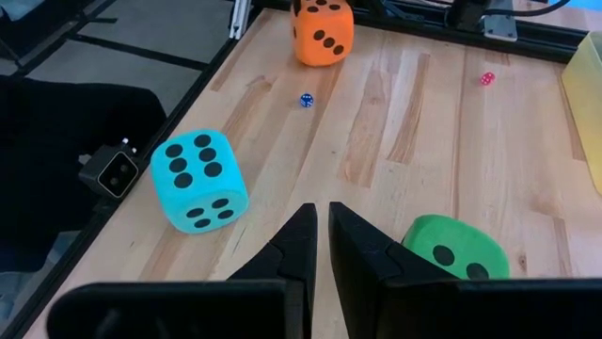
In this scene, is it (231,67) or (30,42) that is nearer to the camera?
(231,67)

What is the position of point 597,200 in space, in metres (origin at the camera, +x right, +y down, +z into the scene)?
(0.353, 0.039, 0.358)

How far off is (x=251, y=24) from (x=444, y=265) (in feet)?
1.653

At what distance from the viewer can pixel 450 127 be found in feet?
1.381

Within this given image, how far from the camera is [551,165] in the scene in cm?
38.5

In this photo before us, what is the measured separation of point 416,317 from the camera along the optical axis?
0.049 m

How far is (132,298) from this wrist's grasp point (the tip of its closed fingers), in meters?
0.081

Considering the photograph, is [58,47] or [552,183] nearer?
[552,183]

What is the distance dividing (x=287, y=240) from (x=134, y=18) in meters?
2.519

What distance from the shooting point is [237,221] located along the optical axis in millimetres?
346

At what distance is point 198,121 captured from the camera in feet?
1.409

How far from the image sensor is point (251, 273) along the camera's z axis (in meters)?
0.061

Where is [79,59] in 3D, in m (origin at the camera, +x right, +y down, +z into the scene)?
(-1.328, -0.650, 1.834)

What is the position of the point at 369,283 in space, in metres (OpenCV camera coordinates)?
(0.016, 0.026, 0.068)

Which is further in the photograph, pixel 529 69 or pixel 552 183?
pixel 529 69

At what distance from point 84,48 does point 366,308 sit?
2.409 m

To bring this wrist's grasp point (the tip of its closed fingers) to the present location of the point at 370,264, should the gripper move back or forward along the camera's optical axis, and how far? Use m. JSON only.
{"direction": "back", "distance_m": 0.042}

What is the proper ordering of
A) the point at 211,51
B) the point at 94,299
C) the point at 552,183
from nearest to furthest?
the point at 94,299, the point at 552,183, the point at 211,51

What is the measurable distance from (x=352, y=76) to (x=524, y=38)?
304 mm

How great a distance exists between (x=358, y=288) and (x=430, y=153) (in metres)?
0.361

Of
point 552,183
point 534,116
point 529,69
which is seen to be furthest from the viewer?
point 529,69

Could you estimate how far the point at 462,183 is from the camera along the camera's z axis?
372 millimetres

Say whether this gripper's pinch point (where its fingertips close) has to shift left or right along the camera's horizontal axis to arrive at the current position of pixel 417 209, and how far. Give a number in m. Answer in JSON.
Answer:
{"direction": "right", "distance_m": 0.126}

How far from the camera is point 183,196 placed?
0.912 feet

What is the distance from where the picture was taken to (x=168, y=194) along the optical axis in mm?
278

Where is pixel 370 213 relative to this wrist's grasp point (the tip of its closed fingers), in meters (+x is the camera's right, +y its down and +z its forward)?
(0.071, 0.034, 0.243)

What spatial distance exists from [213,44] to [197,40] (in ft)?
0.424
